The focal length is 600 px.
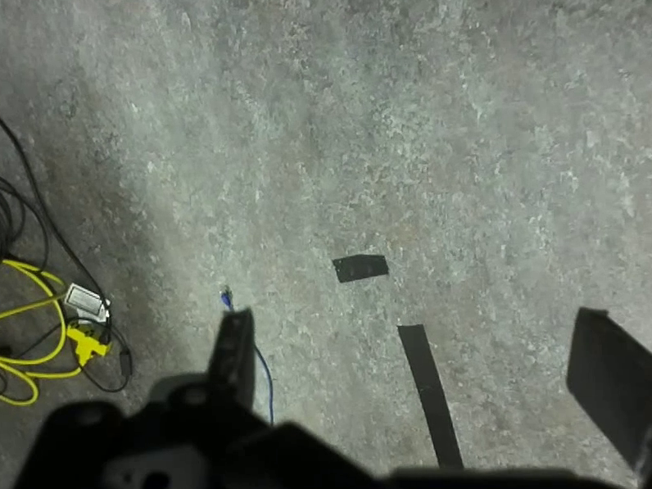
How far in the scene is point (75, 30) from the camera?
3.613 feet

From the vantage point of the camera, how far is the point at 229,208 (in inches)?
45.63

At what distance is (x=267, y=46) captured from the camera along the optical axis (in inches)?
39.94

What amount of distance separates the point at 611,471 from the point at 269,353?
0.69m

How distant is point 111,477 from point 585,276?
101.8 cm

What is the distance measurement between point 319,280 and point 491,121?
0.43 m

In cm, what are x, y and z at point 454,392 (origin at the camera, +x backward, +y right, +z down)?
(-117.2, 24.7, 28.8)

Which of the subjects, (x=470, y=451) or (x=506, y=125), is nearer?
(x=506, y=125)

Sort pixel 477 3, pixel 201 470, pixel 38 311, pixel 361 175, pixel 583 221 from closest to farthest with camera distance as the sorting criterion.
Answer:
pixel 201 470
pixel 477 3
pixel 583 221
pixel 361 175
pixel 38 311

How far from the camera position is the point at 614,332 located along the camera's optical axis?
0.14 meters

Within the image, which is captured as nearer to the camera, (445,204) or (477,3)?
(477,3)

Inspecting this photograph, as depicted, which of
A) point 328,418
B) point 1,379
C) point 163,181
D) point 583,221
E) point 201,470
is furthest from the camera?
point 1,379

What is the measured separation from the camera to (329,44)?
98.4 centimetres

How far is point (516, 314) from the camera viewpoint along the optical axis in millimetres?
1069

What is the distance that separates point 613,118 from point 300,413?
83.7 centimetres

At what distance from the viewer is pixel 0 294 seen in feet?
4.71

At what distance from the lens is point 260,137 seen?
1082 millimetres

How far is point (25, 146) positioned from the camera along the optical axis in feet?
4.06

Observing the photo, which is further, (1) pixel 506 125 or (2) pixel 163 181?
(2) pixel 163 181

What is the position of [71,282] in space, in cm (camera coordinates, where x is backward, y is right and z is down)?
(-135.3, -58.6, 8.7)

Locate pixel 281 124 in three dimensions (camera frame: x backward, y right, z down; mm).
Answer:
(-1061, -80, -212)

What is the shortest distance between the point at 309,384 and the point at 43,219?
690 millimetres

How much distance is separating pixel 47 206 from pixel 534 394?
1067mm
